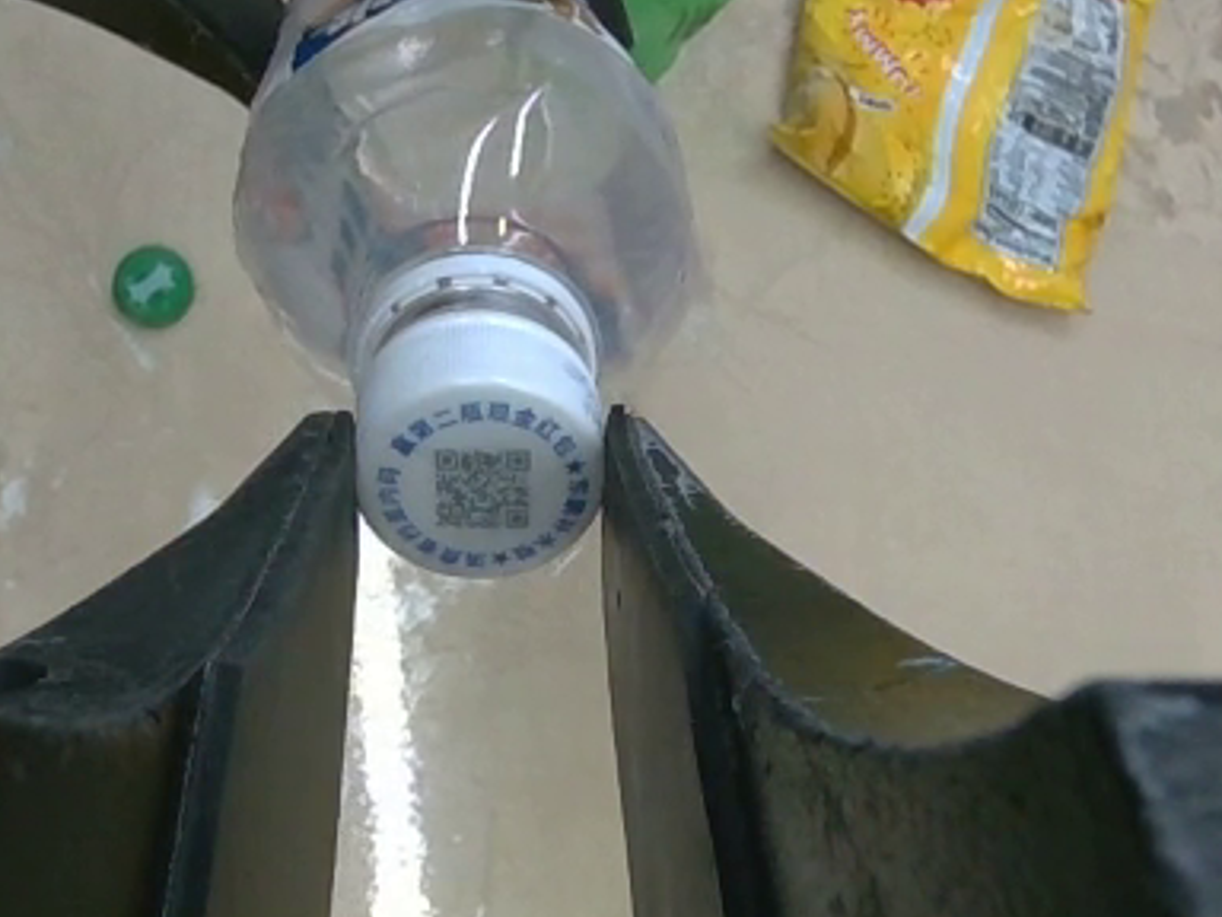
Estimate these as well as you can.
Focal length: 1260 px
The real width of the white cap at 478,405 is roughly 2.8 centimeters.
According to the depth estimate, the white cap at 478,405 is 13.8 centimeters from the camera.
